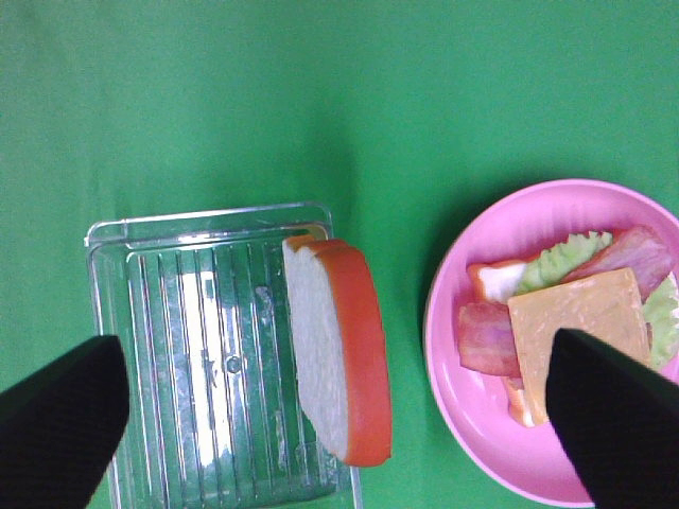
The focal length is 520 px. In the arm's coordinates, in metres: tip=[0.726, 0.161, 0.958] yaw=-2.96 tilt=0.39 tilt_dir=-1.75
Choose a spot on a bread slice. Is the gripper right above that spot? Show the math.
Bread slice: pixel (337, 334)
Going straight down, the gripper lands at: (283, 281)
Gap right in the picture ≈ 0.015 m
Gap up in the picture ≈ -0.010 m
Picture right, in the arm's axes = (cos(yaw), sin(yaw)) = (cos(-2.96), sin(-2.96)) = (-0.984, -0.181)
Picture up, in the arm's axes = (-sin(yaw), cos(yaw)) = (0.181, -0.984)
Move = gap right · picture right + gap up · picture up = 0.015 · (-0.984, -0.181) + (-0.010) · (0.181, -0.984) = (-0.017, 0.007) m
New position = tip + move = (0.726, 0.161) + (-0.017, 0.007) = (0.709, 0.168) m
Length of the move = √((-0.017)² + 0.007²) = 0.018 m
Lined up (within 0.02 m)? 0.018 < 0.02, so yes
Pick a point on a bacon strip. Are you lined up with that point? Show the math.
Bacon strip: pixel (486, 347)
Going straight down, the gripper lands at: (283, 281)
Gap right in the picture ≈ 0.128 m
Gap up in the picture ≈ -0.040 m
Picture right, in the arm's axes = (cos(yaw), sin(yaw)) = (cos(-2.96), sin(-2.96)) = (-0.984, -0.181)
Picture up, in the arm's axes = (-sin(yaw), cos(yaw)) = (0.181, -0.984)
Move = gap right · picture right + gap up · picture up = 0.128 · (-0.984, -0.181) + (-0.040) · (0.181, -0.984) = (-0.133, 0.016) m
New position = tip + move = (0.726, 0.161) + (-0.133, 0.016) = (0.593, 0.177) m
Length of the move = √((-0.133)² + 0.016²) = 0.134 m
Lined up (within 0.02 m)? 0.134 ≥ 0.02, so no
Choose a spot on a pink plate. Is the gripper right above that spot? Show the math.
Pink plate: pixel (524, 458)
Going straight down, the gripper lands at: (283, 281)
Gap right in the picture ≈ 0.161 m
Gap up in the picture ≈ -0.115 m
Picture right, in the arm's axes = (cos(yaw), sin(yaw)) = (cos(-2.96), sin(-2.96)) = (-0.984, -0.181)
Picture up, in the arm's axes = (-sin(yaw), cos(yaw)) = (0.181, -0.984)
Move = gap right · picture right + gap up · picture up = 0.161 · (-0.984, -0.181) + (-0.115) · (0.181, -0.984) = (-0.179, 0.084) m
New position = tip + move = (0.726, 0.161) + (-0.179, 0.084) = (0.547, 0.245) m
Length of the move = √((-0.179)² + 0.084²) = 0.198 m
Lined up (within 0.02 m)? 0.198 ≥ 0.02, so no
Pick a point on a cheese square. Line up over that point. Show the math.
Cheese square: pixel (599, 304)
Going straight down, the gripper lands at: (283, 281)
Gap right in the picture ≈ 0.199 m
Gap up in the picture ≈ -0.011 m
Picture right, in the arm's axes = (cos(yaw), sin(yaw)) = (cos(-2.96), sin(-2.96)) = (-0.984, -0.181)
Picture up, in the arm's axes = (-sin(yaw), cos(yaw)) = (0.181, -0.984)
Move = gap right · picture right + gap up · picture up = 0.199 · (-0.984, -0.181) + (-0.011) · (0.181, -0.984) = (-0.198, -0.025) m
New position = tip + move = (0.726, 0.161) + (-0.198, -0.025) = (0.528, 0.136) m
Length of the move = √((-0.198)² + (-0.025)²) = 0.200 m
Already lined up (within 0.02 m)? 0.200 ≥ 0.02, so no
